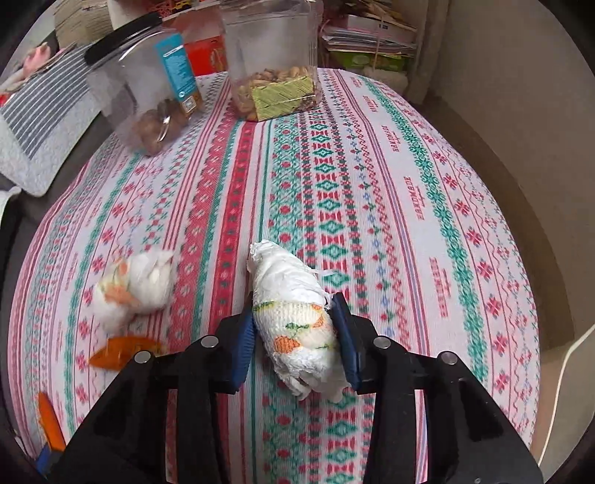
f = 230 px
Q1. Say the depth of point (440, 289). No need to be exact. Say it as you would aloud.
A1. twelve centimetres

Q2. Say the depth of the smaller orange peel at (119, 352). No need to be exact. Say it as you would aloud.
A2. ten centimetres

Q3. Say the depth of point (393, 95). No need to be exact. Say it as you would aloud.
A3. twenty-five centimetres

Q4. Say the depth of point (346, 50). No need to be exact. Say it as you would aloud.
A4. fifty-two centimetres

Q5. Say the depth of point (363, 208). No need to be exact. Say it as you would aloud.
A5. fifteen centimetres

